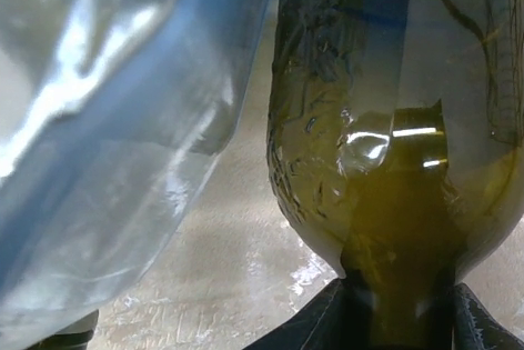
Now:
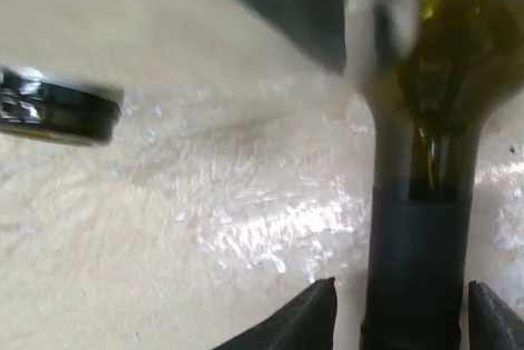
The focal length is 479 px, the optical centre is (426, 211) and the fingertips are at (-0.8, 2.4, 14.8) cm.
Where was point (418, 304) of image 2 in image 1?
out of view
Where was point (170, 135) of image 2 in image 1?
[144, 301]
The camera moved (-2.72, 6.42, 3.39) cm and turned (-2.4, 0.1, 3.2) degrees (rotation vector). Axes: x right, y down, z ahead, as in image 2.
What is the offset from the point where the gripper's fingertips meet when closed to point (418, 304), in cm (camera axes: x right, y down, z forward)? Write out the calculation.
Match in image 1: out of view, so can't triangulate
Depth by eye ≈ 13.1 cm
Right of the camera = (x - centre x) * depth / focal length = (418 - 426) * 13.1 / 479 = -0.2 cm
Down from the camera = (y - centre y) * depth / focal length = (304 - 211) * 13.1 / 479 = 2.5 cm
Offset = (right, down, depth) - fingertips = (-0.2, 2.5, 13.1) - (-0.8, 2.4, 14.8) = (0.6, 0.1, -1.7) cm
Would closing now pinch that exact spot? maybe
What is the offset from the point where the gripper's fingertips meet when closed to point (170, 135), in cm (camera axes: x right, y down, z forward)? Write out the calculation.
Match in image 1: (144, 301)
Lens distortion: small
With the camera's turn undone = (144, 301) rotated by (2.4, -0.1, -3.2) degrees = (150, 296)
Disparity in y = 296 - 135 = 161 px
Pixels from centre = 296 - 211 = 85 px
Depth = (focal length * move down - pixels from centre * move ahead) / disparity = (479 * 6.42 - 85 * 3.39) / 161 = (3075.18 - 288.15) / 161 = 2787.03 / 161 = 17.3 cm
Right of the camera = (x - centre x) * depth / focal length = (170 - 426) * 17.3 / 479 = -9.2 cm
Down from the camera = (y - centre y) * depth / focal length = (135 - 211) * 17.3 / 479 = -2.7 cm
Offset = (right, down, depth) - fingertips = (-9.2, -2.7, 17.3) - (-0.8, 2.4, 14.8) = (-8.4, -5.1, 2.5) cm
Would closing now pinch that exact spot? no
